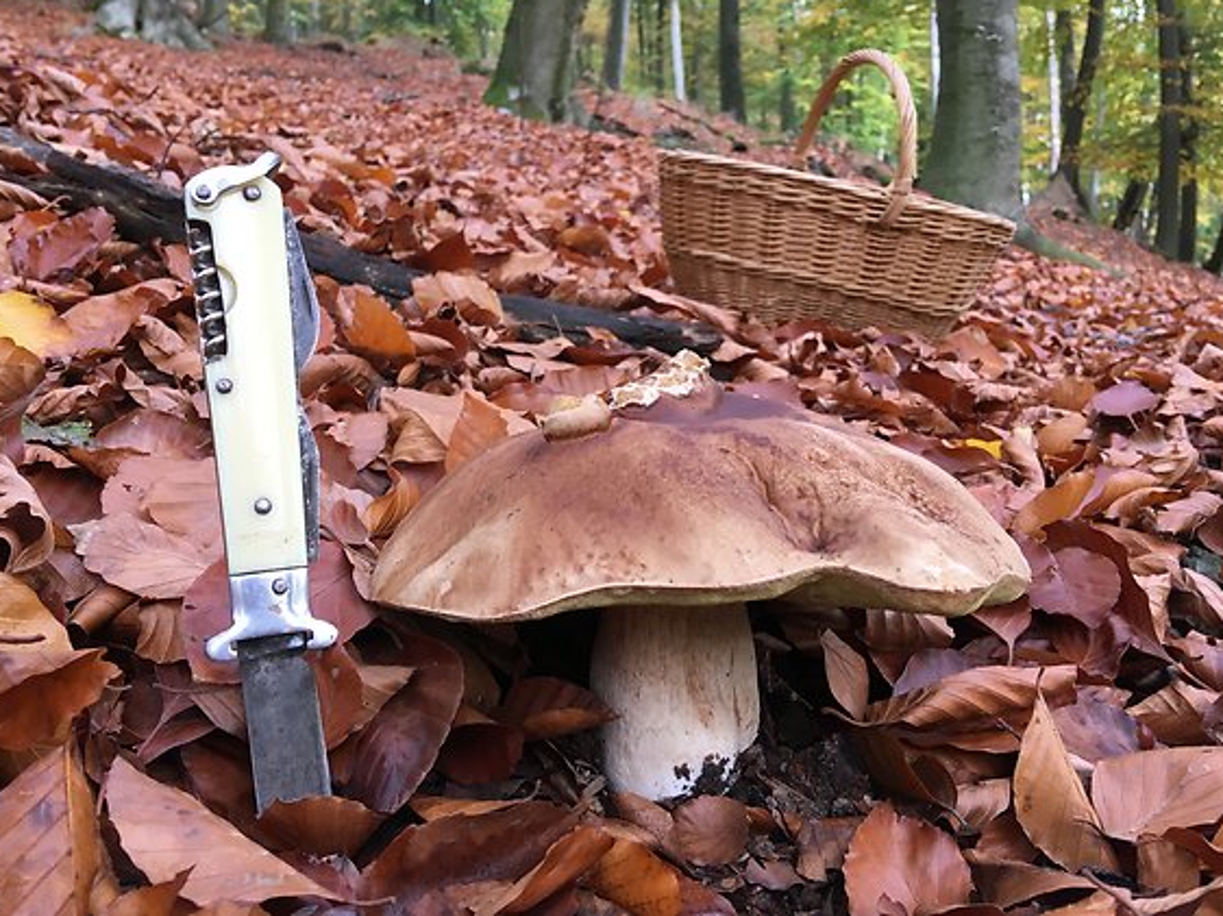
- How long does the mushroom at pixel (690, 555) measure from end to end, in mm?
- 164 millimeters.
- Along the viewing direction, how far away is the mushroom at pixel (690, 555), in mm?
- 359 millimeters.
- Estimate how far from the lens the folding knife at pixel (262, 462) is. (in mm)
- 351 millimeters.
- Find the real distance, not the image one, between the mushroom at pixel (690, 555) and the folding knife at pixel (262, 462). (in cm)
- 10.5 centimeters.
